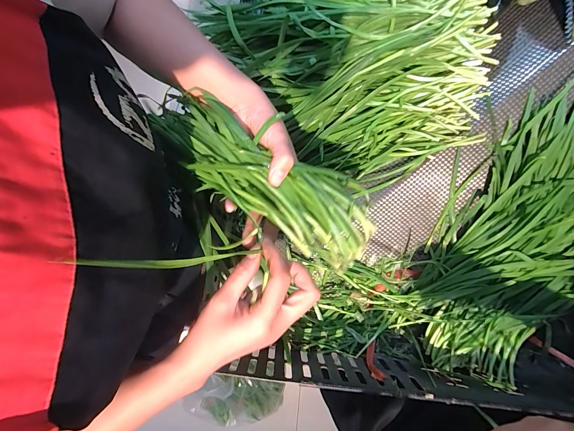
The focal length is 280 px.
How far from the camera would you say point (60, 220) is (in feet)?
0.548

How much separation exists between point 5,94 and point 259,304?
0.702 ft

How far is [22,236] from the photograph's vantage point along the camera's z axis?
0.149 meters

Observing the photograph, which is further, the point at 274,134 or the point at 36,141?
the point at 274,134

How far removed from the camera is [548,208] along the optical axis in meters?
0.390

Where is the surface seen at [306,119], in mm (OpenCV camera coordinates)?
(28, -137, 398)

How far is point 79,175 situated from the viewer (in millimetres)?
181

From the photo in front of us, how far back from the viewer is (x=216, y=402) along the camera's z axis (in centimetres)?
110.2

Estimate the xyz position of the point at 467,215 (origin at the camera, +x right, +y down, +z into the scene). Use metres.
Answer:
(0.276, 0.000, 0.429)

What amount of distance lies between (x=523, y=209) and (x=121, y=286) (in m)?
0.497

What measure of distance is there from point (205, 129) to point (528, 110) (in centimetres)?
42.6

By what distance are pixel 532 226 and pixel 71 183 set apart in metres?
0.533

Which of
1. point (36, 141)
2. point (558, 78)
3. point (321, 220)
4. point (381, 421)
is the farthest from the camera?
point (381, 421)

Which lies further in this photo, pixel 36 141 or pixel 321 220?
pixel 321 220

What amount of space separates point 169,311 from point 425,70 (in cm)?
44.3

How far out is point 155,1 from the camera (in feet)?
1.007

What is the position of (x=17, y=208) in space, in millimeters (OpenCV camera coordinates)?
(-144, -4, 150)

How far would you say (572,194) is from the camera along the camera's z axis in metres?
0.395

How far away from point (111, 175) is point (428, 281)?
1.466 ft

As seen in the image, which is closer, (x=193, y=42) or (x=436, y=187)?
(x=193, y=42)

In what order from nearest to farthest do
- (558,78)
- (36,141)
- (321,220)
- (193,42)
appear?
1. (36,141)
2. (321,220)
3. (193,42)
4. (558,78)

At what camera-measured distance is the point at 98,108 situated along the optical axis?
19.5cm

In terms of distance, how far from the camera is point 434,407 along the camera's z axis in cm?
55.3
